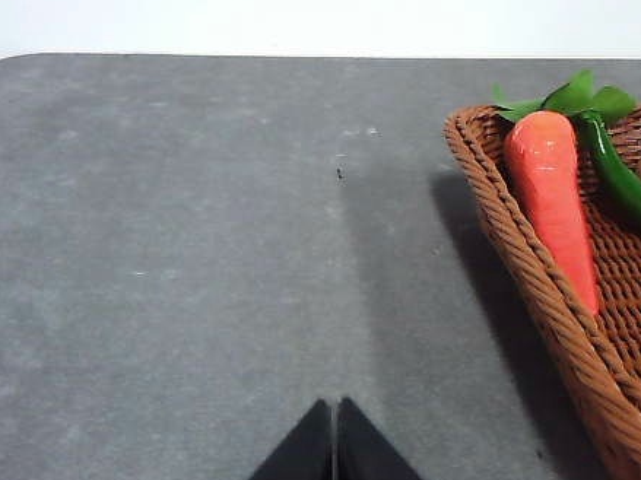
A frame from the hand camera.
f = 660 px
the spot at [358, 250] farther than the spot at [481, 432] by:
0.118 m
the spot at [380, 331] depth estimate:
0.328 m
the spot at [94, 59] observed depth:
0.705 m
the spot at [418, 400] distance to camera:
0.288 m
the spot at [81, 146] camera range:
0.512 m
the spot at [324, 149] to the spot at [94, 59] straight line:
0.328 m
